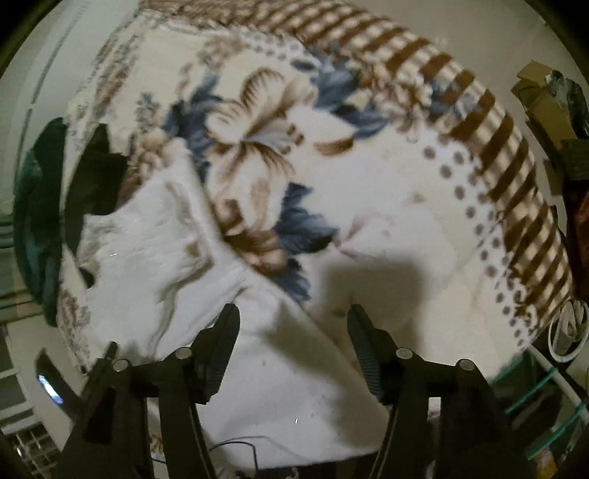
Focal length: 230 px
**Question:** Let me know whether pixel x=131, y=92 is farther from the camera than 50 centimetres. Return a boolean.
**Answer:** false

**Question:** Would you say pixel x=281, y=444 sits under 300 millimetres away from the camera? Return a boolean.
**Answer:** true

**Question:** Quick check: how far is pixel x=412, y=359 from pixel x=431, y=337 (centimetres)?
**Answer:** 9.1 centimetres

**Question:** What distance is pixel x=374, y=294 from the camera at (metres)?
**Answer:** 0.143 metres

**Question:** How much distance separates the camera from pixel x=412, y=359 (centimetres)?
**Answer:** 6.5 centimetres

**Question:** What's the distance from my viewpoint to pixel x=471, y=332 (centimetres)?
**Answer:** 12.0 centimetres

